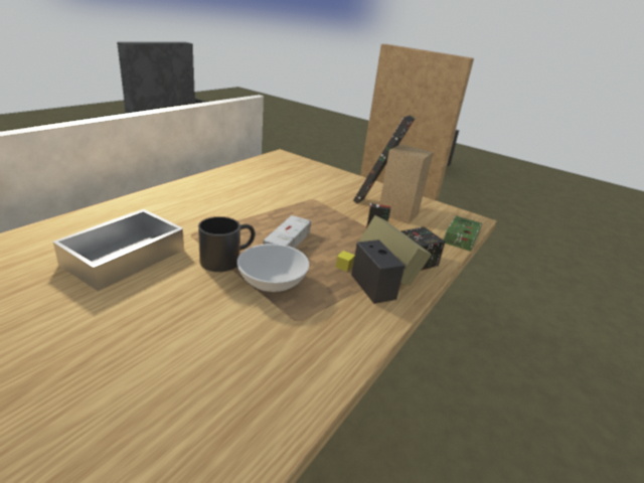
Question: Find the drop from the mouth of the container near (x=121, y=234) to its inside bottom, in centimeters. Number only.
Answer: 4.3

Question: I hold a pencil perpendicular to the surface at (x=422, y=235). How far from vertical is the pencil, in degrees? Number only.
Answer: 0

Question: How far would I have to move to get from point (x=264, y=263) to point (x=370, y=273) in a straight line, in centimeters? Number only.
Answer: 20.4

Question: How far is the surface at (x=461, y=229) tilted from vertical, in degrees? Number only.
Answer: 87

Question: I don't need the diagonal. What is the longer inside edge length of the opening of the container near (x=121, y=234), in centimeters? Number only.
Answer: 17.1

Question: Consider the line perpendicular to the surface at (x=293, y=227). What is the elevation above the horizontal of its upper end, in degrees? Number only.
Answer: 90

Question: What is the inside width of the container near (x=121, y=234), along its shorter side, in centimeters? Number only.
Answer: 10.6

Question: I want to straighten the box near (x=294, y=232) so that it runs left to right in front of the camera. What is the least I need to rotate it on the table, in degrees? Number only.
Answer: 68

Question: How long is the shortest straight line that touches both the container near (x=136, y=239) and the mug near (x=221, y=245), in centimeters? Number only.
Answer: 4.4

